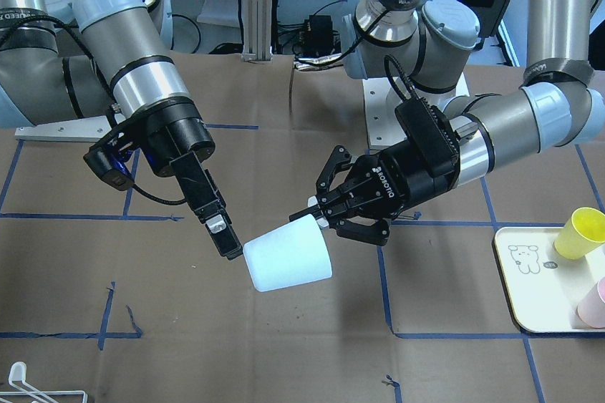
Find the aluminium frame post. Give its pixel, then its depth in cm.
(256, 13), 109.0 cm
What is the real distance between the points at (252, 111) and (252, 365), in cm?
57.9
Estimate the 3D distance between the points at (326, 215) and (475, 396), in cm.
46.0
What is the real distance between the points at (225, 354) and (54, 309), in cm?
30.9
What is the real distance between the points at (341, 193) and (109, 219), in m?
0.563
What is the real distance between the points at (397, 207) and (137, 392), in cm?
51.3
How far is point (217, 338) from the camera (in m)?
0.845
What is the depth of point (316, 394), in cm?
80.6
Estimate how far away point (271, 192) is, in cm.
100.0
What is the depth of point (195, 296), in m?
0.883
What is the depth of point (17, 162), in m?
1.012
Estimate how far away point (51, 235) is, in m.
0.934
